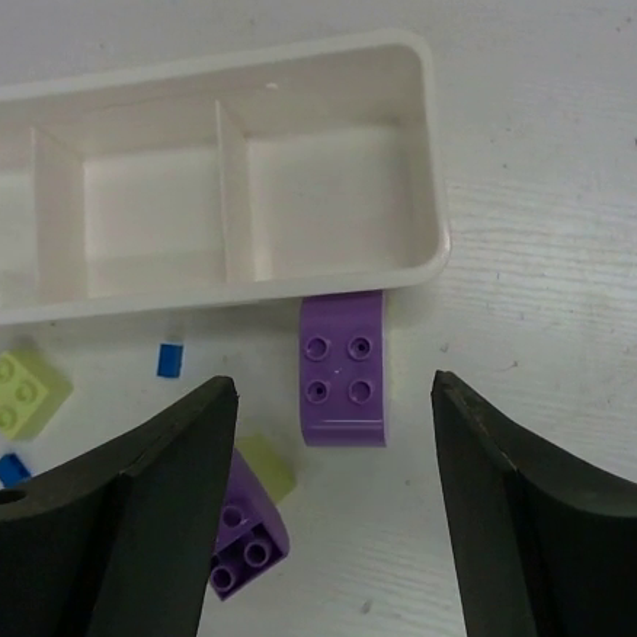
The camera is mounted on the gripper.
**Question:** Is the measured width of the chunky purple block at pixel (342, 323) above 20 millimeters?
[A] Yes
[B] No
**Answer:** A

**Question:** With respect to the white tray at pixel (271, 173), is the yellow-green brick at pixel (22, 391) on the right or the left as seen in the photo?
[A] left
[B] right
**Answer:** A

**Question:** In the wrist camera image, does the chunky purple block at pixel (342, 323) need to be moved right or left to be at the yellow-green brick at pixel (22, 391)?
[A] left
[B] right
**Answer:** A

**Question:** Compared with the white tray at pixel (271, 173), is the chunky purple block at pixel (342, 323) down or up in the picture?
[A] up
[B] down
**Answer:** B

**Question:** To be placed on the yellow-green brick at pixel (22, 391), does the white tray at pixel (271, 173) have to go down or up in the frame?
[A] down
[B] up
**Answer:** A

